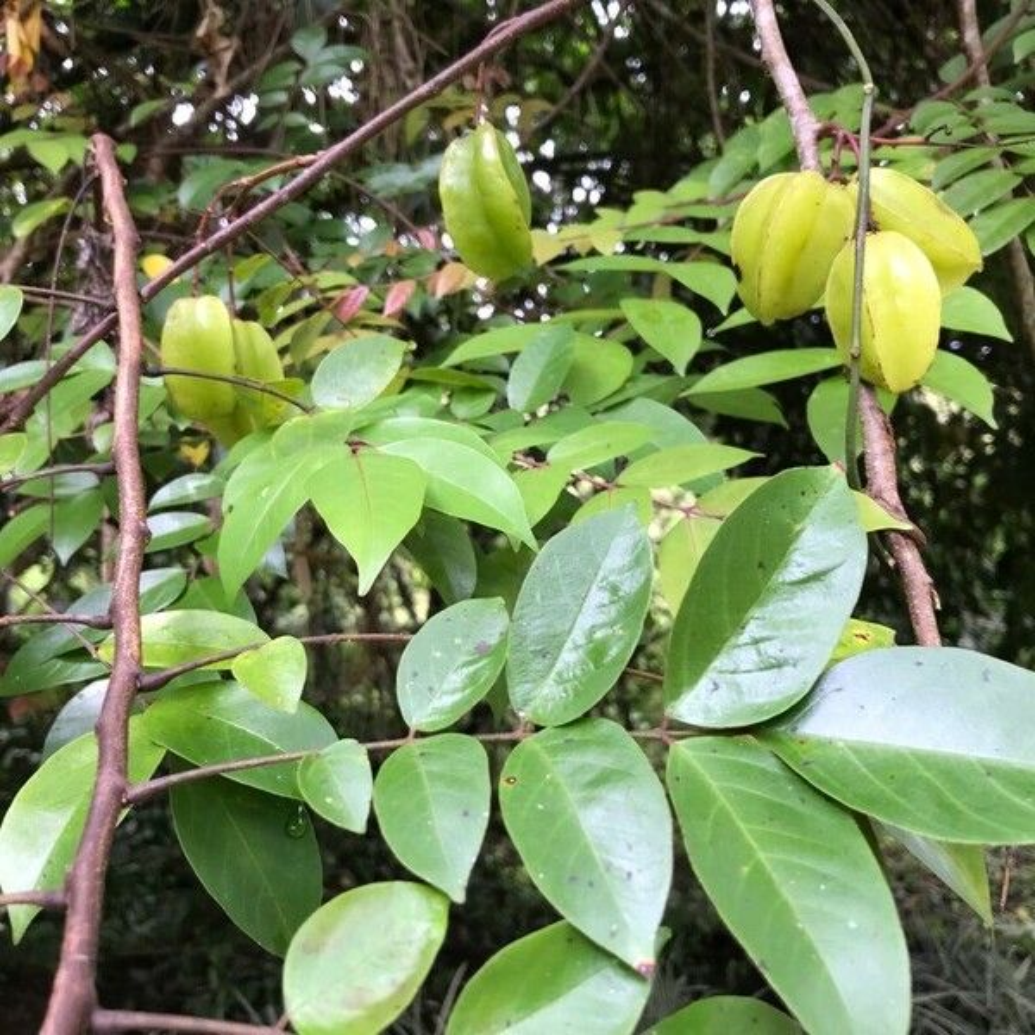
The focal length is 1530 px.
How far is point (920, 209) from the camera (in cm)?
73.7
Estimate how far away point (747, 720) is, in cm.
57.8
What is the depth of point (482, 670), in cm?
61.1
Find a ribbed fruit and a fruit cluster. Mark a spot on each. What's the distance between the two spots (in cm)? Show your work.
Ribbed fruit: pixel (887, 309), depth: about 70.6 cm
Fruit cluster: pixel (825, 264), depth: about 75.6 cm
Difference across the image: about 3.4 cm
Depth difference = 75.6 - 70.6 = 5.0 cm
Total distance = sqrt(difference across the image^2 + depth difference^2) = sqrt(3.4^2 + 5.0^2) = 6.0 cm
